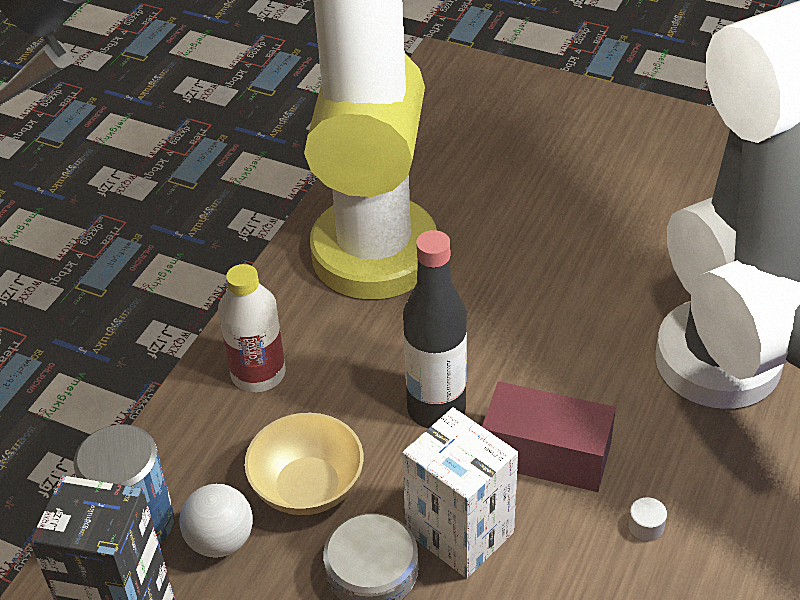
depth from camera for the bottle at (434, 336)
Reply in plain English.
Along the camera's viewing axis, the bottle at (434, 336) is 1237 mm out.
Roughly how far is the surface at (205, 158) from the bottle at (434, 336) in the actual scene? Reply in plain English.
From the surface at (205, 158) to the bottle at (434, 336) it is 1749 mm.
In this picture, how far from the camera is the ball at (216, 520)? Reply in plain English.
In camera coordinates, the ball at (216, 520) has a depth of 1198 mm.
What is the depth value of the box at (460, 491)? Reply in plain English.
The z-distance from the camera to the box at (460, 491) is 1132 mm.
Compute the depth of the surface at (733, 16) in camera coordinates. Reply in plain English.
From where the picture was taken, the surface at (733, 16) is about 3192 mm away.
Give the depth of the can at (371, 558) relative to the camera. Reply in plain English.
From where the picture was taken, the can at (371, 558) is about 1195 mm away.
